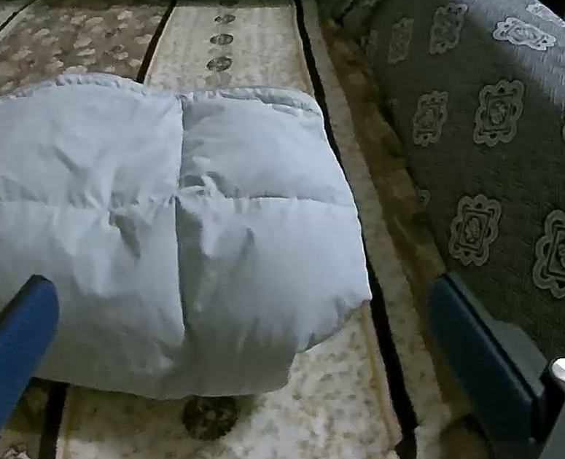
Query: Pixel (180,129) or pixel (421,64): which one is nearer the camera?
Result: pixel (180,129)
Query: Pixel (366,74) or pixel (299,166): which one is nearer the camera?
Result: pixel (299,166)
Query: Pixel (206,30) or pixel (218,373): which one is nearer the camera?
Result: pixel (218,373)
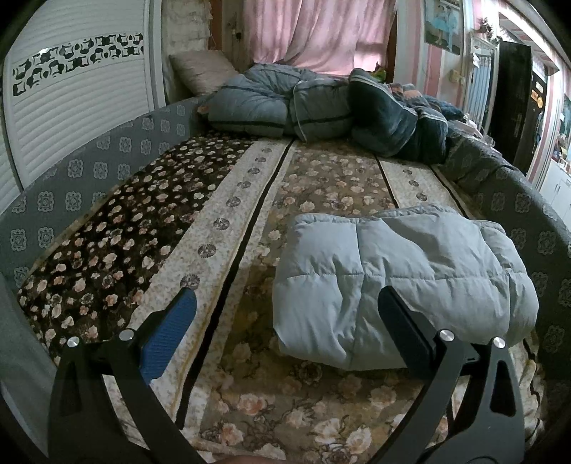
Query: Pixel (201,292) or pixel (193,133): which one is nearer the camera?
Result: pixel (201,292)
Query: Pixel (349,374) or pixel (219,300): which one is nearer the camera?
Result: pixel (349,374)
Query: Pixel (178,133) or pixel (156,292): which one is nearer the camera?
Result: pixel (156,292)
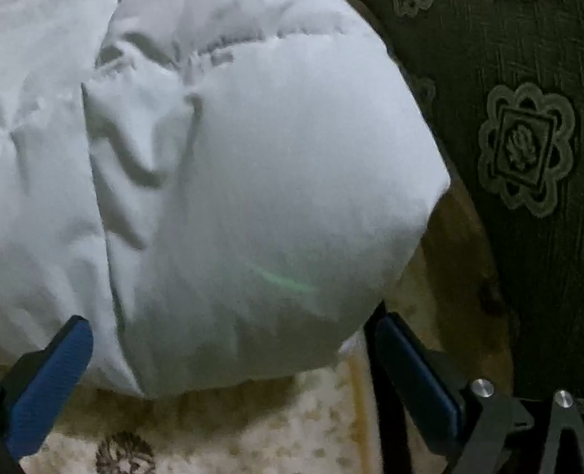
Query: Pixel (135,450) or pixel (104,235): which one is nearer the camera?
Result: pixel (104,235)
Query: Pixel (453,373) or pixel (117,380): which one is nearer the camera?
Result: pixel (453,373)
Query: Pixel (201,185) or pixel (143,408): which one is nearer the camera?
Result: pixel (201,185)
